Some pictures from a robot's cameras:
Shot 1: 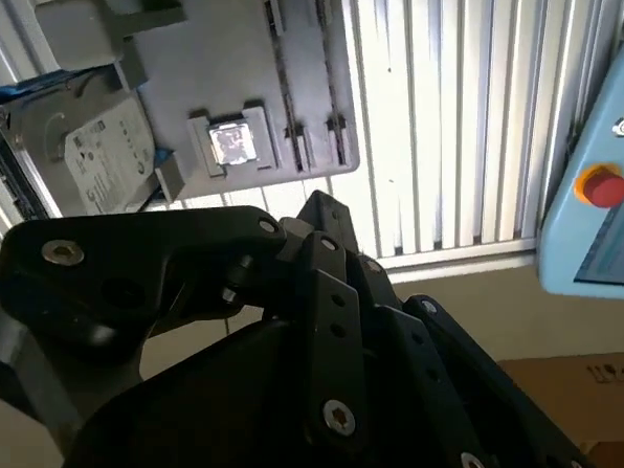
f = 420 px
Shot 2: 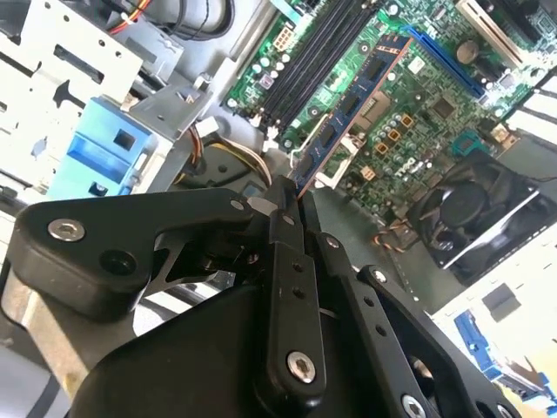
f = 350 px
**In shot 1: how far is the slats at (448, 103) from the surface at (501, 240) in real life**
approx. 15.5 cm

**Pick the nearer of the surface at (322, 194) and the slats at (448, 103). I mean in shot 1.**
the surface at (322, 194)

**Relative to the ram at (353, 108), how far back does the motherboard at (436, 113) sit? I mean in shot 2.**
approx. 21.3 cm

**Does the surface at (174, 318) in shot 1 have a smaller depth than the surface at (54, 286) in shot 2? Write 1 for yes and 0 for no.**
0

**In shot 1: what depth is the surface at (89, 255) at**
approx. 7.4 cm

